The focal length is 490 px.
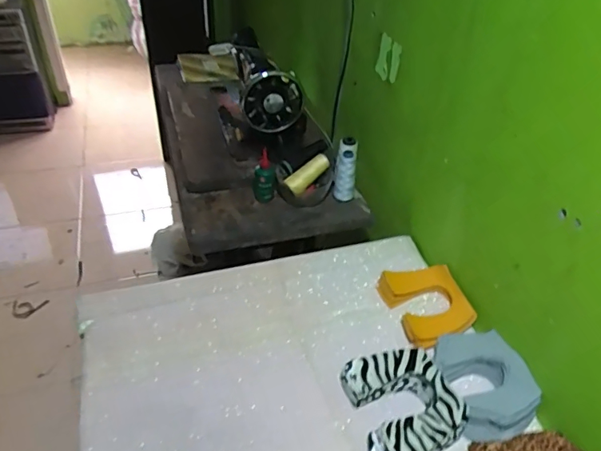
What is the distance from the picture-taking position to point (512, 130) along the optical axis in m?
0.68

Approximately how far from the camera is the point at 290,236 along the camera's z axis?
995 mm

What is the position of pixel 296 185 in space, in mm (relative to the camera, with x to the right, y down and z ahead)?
(-7, -83, 1024)

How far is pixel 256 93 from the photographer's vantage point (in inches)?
39.48

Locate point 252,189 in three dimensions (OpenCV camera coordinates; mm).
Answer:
(-103, -79, 1059)

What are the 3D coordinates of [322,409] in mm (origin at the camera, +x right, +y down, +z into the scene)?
(32, 259, 683)

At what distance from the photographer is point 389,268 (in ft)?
2.94

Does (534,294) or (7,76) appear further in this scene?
(7,76)

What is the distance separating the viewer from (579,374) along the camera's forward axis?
0.60 metres

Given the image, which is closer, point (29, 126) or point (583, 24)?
point (583, 24)

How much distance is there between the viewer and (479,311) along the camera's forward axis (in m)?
0.79

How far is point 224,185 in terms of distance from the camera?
1.07 metres

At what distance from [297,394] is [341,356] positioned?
3.75 inches

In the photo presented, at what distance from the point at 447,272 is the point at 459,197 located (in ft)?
0.44

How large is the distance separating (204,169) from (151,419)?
0.59 metres

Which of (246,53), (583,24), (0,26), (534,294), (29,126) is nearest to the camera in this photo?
(583,24)

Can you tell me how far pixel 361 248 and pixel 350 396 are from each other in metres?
0.32

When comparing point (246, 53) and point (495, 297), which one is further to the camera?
point (246, 53)

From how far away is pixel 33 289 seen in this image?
1.72 m

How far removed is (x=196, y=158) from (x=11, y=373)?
0.92 m

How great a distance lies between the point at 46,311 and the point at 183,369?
115.1 centimetres

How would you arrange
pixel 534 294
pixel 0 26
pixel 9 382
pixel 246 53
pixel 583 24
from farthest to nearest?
1. pixel 0 26
2. pixel 9 382
3. pixel 246 53
4. pixel 534 294
5. pixel 583 24

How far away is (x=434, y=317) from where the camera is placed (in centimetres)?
80.1
